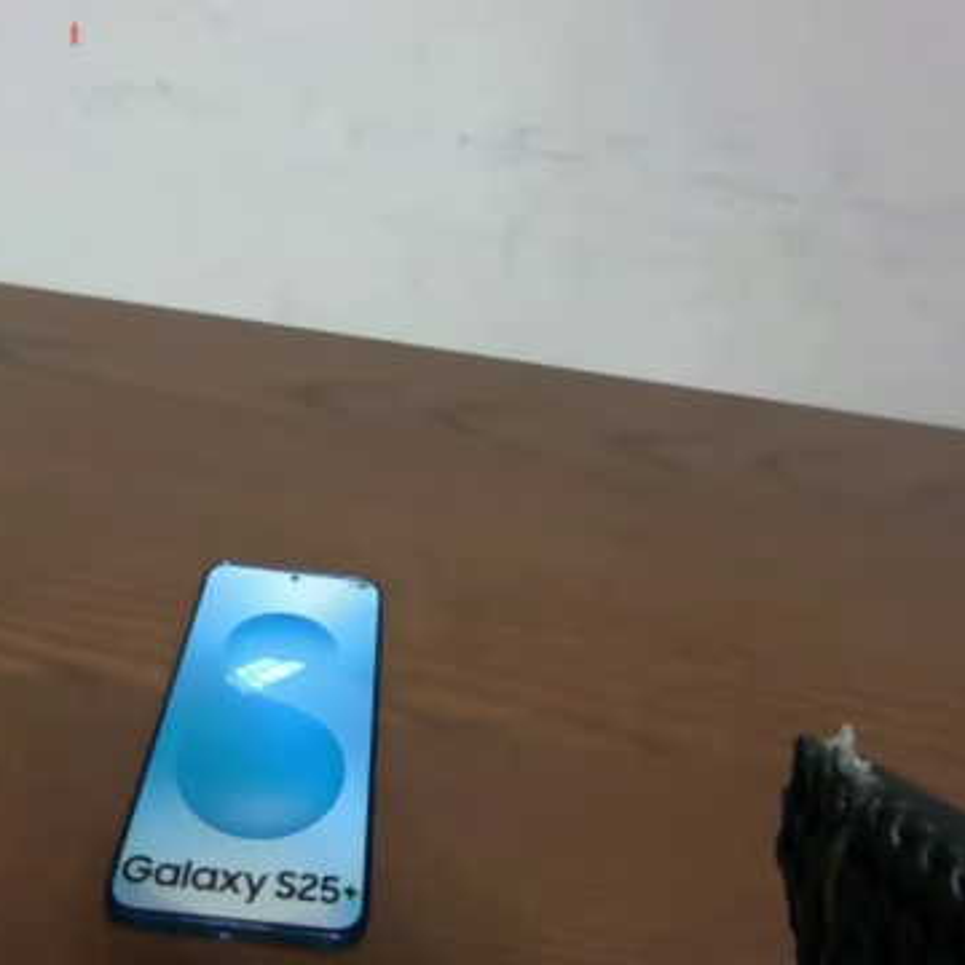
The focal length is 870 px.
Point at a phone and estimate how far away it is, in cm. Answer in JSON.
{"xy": [242, 856], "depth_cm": 25.8}
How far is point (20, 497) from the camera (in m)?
0.404
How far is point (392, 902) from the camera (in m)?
0.262
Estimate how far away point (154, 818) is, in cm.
26.5
